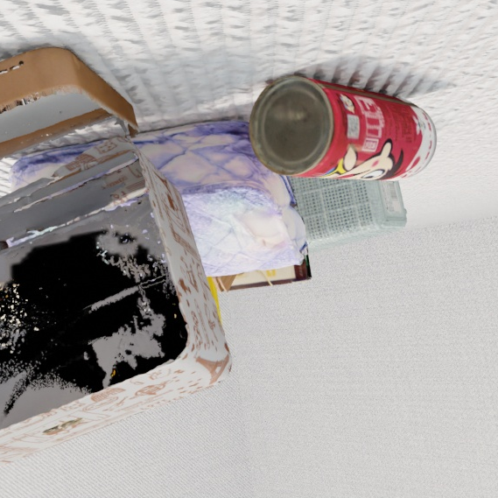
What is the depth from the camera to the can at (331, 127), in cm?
47.0
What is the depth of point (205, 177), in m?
0.525
